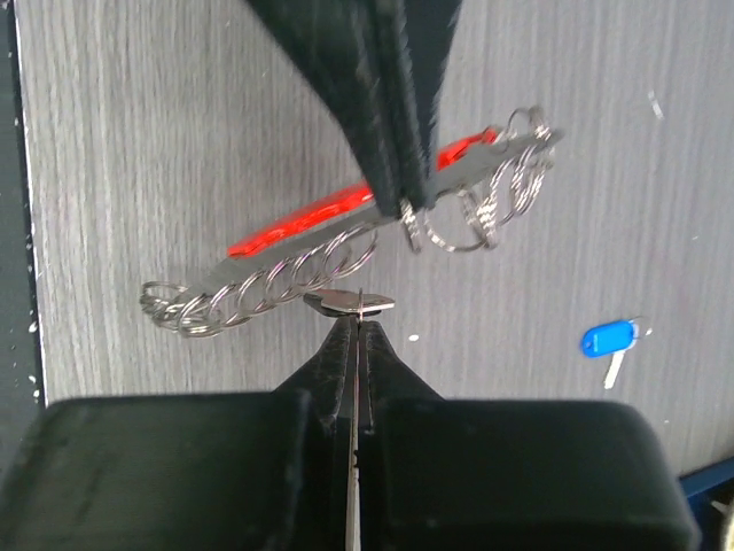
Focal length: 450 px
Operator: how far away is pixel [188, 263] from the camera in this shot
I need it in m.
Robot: 0.219 metres
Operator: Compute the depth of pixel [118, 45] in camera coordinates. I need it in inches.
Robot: 7.6 inches
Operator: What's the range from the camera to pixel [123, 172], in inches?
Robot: 8.0 inches
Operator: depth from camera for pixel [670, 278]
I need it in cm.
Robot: 34.7 centimetres
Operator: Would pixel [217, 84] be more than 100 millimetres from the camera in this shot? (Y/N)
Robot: Y
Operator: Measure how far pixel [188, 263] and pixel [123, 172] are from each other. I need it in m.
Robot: 0.050 metres
